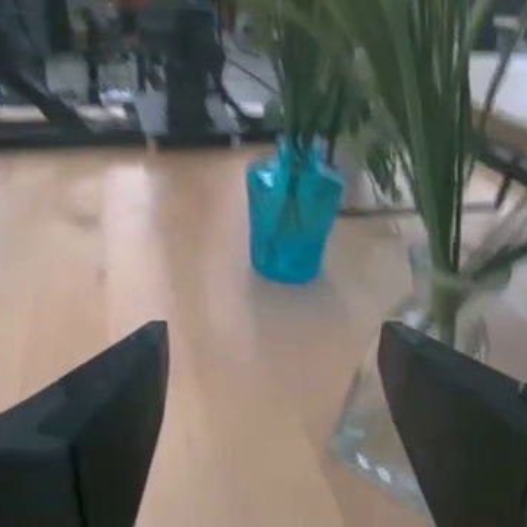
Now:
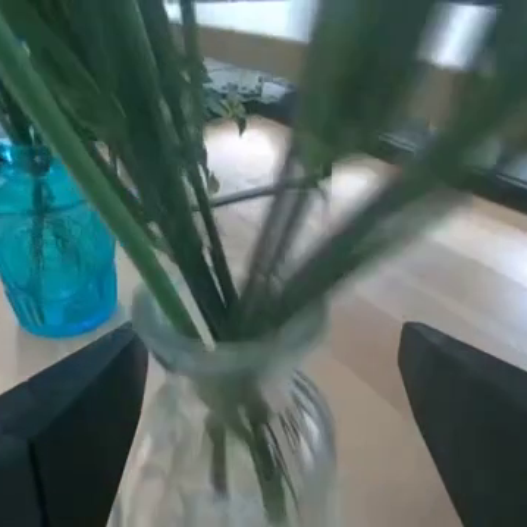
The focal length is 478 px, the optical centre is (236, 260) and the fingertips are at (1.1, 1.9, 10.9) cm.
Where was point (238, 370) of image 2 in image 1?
[457, 288]
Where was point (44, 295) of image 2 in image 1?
[279, 250]
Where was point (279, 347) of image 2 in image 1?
[482, 286]
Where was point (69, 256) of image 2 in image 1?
[300, 229]
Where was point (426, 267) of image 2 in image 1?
out of view
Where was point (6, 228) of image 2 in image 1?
[271, 200]
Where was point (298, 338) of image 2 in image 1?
[493, 285]
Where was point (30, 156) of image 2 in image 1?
[295, 156]
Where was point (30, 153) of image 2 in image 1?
[296, 154]
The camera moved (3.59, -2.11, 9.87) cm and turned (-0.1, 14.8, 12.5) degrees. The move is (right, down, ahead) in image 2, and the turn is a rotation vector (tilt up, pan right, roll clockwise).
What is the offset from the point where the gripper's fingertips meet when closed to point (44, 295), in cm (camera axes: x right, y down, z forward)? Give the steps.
In image 1: (279, 250)
Lens distortion: small
With the camera's turn undone = (279, 250) rotated by (0.1, -14.8, -12.5) degrees = (152, 253)
Disparity in x = 152 - 44 = 108 px
Pixels from centre = 152 - 236 = -84 px
Depth = (focal length * move right - pixels from centre * move ahead) / disparity = (478 * 3.59 - (-84) * 9.87) / 108 = (1716.02 - (-829.08)) / 108 = 2545.1 / 108 = 23.6 cm
Right of the camera = (x - centre x) * depth / focal length = (44 - 236) * 23.6 / 478 = -9.5 cm
Down from the camera = (y - centre y) * depth / focal length = (295 - 260) * 23.6 / 478 = 1.7 cm
From the fingertips = (right, down, depth) - fingertips = (-9.5, 1.7, 23.6) - (1.1, 1.9, 10.9) = (-10.6, -0.2, 12.7) cm
Between the fingers? no
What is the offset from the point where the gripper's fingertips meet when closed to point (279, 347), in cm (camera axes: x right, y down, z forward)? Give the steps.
In image 1: (482, 286)
Lens distortion: small
With the camera's turn undone = (482, 286) rotated by (0.1, -14.8, -12.5) degrees = (342, 247)
Disparity in y = 247 - 347 = -100 px
Pixels from centre = 247 - 260 = -13 px
Depth = (focal length * move down - pixels from centre * move ahead) / disparity = (478 * (-2.11) - (-13) * 9.87) / (-100) = (-1008.58 - (-128.31)) / (-100) = -880.27 / (-100) = 8.8 cm
Right of the camera = (x - centre x) * depth / focal length = (279 - 236) * 8.8 / 478 = 0.8 cm
Down from the camera = (y - centre y) * depth / focal length = (347 - 260) * 8.8 / 478 = 1.6 cm
From the fingertips = (right, down, depth) - fingertips = (0.8, 1.6, 8.8) - (1.1, 1.9, 10.9) = (-0.3, -0.3, -2.1) cm
Between the fingers? yes
